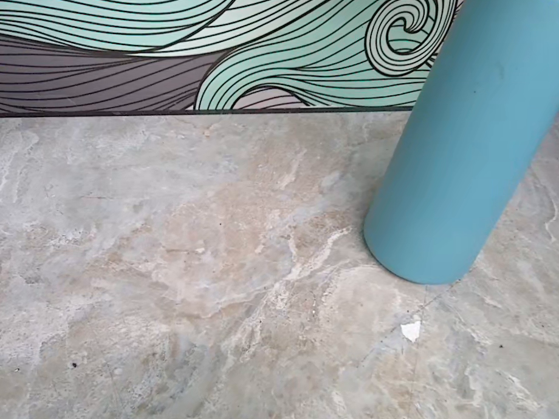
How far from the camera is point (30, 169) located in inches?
16.45

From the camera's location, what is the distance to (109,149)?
17.86 inches

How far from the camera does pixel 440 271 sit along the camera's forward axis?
1.158ft

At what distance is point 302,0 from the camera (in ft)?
1.676

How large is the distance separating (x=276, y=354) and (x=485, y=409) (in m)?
0.155

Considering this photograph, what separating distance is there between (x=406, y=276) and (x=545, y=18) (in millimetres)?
200

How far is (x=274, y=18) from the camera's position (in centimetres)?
51.6

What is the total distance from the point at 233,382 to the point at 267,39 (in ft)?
1.307

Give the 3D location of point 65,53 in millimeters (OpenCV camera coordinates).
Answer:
(-256, -173, 483)

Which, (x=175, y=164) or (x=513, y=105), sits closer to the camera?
(x=513, y=105)

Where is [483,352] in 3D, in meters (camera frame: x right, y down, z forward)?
(0.162, 0.108, 0.332)

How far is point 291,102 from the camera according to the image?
58.8 centimetres

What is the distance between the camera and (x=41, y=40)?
0.469 m

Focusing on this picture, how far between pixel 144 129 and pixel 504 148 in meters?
0.374

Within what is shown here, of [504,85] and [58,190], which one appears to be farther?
[58,190]

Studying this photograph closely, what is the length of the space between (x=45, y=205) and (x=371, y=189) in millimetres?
336

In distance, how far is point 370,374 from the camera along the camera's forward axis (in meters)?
0.305

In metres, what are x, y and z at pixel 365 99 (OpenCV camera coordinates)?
(0.121, -0.146, 0.614)

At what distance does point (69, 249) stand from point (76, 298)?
5.2 cm

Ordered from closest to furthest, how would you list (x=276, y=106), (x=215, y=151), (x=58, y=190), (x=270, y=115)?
(x=58, y=190) < (x=215, y=151) < (x=270, y=115) < (x=276, y=106)

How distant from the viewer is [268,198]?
42.9 centimetres

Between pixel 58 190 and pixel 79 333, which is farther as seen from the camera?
pixel 58 190

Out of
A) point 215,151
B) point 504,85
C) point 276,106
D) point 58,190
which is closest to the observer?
point 504,85
